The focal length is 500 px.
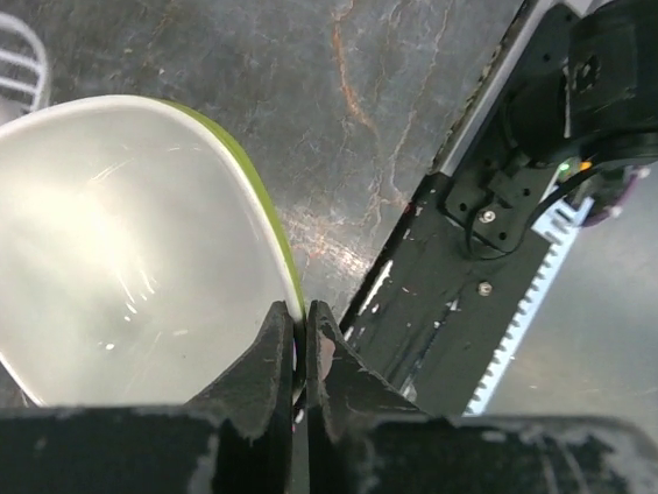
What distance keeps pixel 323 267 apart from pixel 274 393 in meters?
0.274

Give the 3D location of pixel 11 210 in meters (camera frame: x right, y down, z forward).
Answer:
(-0.102, -0.012, 0.156)

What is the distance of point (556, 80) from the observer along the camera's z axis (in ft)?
1.127

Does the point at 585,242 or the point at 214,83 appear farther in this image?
the point at 585,242

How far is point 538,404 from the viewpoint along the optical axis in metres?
0.404

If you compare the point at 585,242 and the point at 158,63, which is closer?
the point at 158,63

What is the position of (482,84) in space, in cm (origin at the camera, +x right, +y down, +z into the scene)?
(11.8, -12.6, 39.4)

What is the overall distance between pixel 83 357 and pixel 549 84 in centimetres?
32.9

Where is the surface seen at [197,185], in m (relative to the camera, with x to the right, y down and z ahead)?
(-0.043, -0.020, 0.162)

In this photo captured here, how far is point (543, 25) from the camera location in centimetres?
40.2

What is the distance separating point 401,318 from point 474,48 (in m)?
0.215

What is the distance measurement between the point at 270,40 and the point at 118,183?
0.726 ft

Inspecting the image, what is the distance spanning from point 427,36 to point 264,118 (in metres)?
0.142

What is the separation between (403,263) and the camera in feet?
1.225

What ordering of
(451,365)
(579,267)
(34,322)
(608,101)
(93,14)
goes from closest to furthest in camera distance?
(34,322), (608,101), (93,14), (451,365), (579,267)

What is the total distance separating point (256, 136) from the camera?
344mm

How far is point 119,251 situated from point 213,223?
0.038 m

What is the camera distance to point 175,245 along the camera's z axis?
0.572ft

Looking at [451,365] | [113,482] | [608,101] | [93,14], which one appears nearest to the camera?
[113,482]

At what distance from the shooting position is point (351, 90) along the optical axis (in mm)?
364

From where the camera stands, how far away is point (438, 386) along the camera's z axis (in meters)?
0.377

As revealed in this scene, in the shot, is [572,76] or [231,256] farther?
[572,76]

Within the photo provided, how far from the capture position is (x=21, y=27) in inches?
11.55
